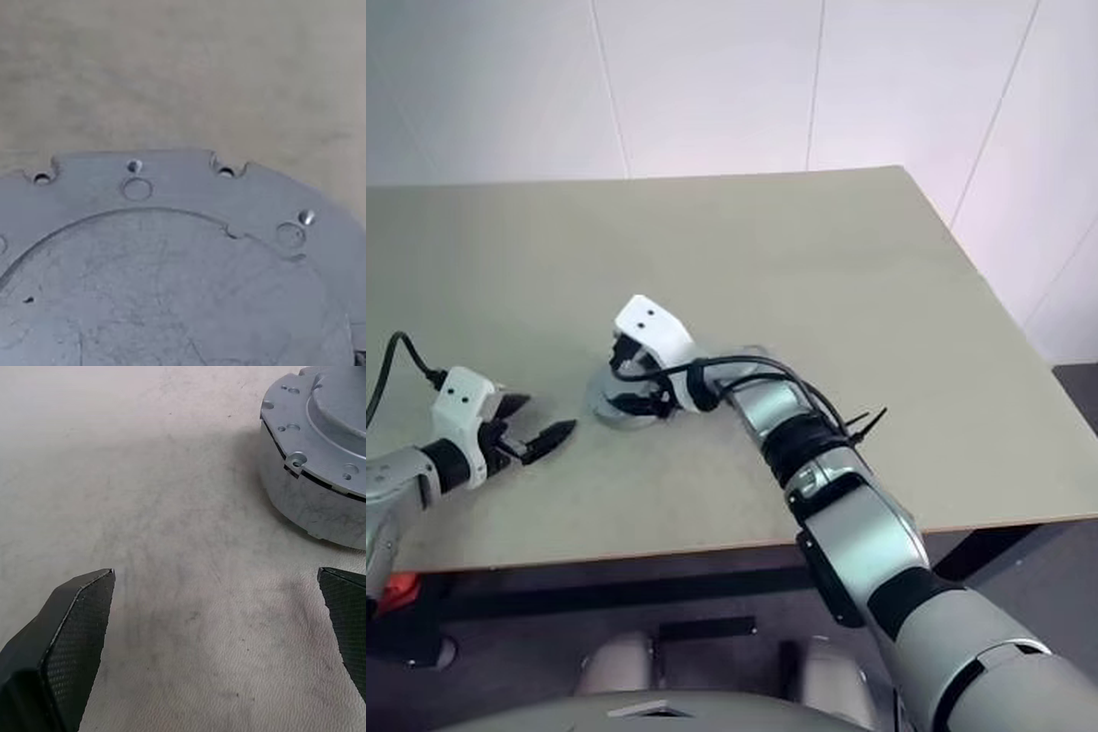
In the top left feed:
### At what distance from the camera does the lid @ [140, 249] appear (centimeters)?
11.2 centimeters

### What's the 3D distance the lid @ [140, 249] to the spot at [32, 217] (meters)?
0.018 meters

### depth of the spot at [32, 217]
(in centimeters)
11.5 centimeters

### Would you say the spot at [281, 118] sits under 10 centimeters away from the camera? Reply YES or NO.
NO

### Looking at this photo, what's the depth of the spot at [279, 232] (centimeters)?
11.9 centimeters

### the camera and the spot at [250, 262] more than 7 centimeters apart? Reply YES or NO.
YES

